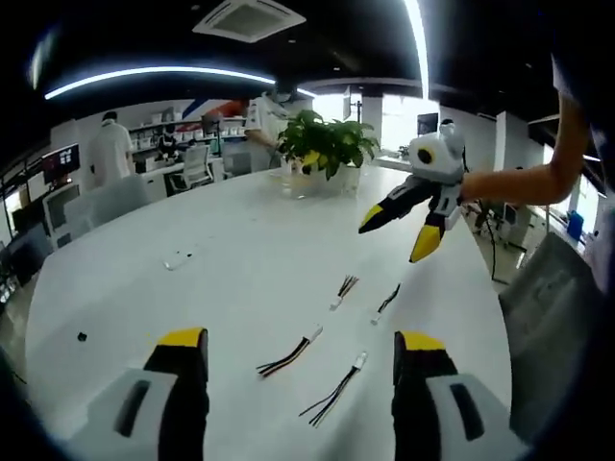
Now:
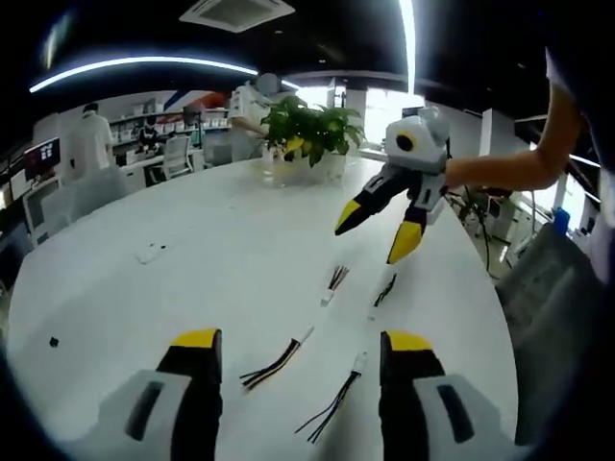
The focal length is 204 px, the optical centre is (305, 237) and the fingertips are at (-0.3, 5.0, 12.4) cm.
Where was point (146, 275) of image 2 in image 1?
[169, 280]
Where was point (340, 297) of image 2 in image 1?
[348, 303]
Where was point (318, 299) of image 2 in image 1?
[327, 304]
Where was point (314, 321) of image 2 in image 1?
[322, 323]
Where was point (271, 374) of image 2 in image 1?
[284, 365]
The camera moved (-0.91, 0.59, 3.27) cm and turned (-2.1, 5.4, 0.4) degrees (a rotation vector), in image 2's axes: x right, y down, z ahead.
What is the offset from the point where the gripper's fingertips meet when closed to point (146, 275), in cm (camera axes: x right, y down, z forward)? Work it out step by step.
In image 1: (169, 280)
Lens distortion: too large to triangulate
Depth ≈ 23.5 cm
Right of the camera ≈ -24.2 cm
Down from the camera ≈ 5.7 cm
Offset = (right, down, depth) − fingertips = (-24.2, 5.7, 23.5) − (-0.3, 5.0, 12.4) = (-23.9, 0.7, 11.1) cm
Between the fingers? no
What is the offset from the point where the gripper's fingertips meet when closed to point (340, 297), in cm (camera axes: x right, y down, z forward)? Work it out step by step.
In image 1: (348, 303)
Lens distortion: too large to triangulate
Depth ≈ 23.9 cm
Right of the camera ≈ 4.2 cm
Down from the camera ≈ 7.3 cm
Offset = (right, down, depth) − fingertips = (4.2, 7.3, 23.9) − (-0.3, 5.0, 12.4) = (4.5, 2.3, 11.5) cm
Between the fingers? no
